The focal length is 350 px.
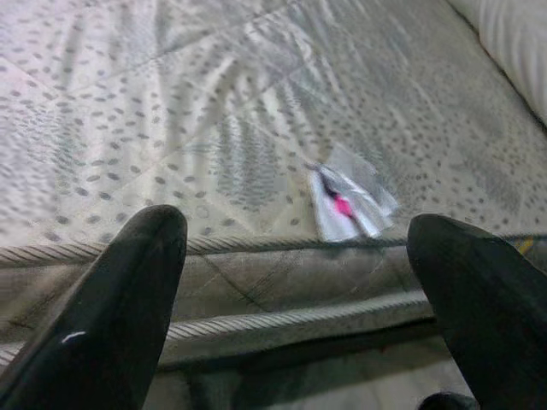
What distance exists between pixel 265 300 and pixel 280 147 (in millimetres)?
140

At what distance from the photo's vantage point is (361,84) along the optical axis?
44.6 centimetres

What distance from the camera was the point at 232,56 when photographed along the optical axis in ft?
1.269

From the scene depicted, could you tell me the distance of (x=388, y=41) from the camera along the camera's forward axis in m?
0.558

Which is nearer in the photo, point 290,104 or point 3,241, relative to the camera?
point 3,241

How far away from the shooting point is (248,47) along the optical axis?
1.350 ft

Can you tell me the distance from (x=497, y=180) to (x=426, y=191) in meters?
0.129

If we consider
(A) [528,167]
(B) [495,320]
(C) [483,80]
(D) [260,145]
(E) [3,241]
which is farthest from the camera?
(C) [483,80]

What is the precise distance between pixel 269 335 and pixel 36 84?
0.291 meters

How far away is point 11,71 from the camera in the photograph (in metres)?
0.282

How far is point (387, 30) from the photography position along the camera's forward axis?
585 mm

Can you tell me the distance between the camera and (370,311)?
330 mm

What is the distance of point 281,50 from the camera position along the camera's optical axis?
0.428m

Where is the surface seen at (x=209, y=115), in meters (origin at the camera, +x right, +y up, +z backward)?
(-0.063, 0.082, -0.322)

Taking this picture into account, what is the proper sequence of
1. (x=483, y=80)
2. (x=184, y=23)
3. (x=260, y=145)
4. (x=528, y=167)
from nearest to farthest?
(x=260, y=145), (x=184, y=23), (x=528, y=167), (x=483, y=80)

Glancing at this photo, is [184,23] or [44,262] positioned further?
[184,23]

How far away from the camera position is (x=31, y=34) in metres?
0.313

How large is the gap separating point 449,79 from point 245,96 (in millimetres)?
375

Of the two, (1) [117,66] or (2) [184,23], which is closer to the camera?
(1) [117,66]

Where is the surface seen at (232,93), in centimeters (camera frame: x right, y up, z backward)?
(-4.6, 11.2, -35.1)

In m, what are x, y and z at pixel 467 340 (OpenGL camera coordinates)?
(0.041, -0.030, -0.076)

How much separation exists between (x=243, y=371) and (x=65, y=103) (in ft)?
1.607

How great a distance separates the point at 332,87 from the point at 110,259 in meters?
0.390
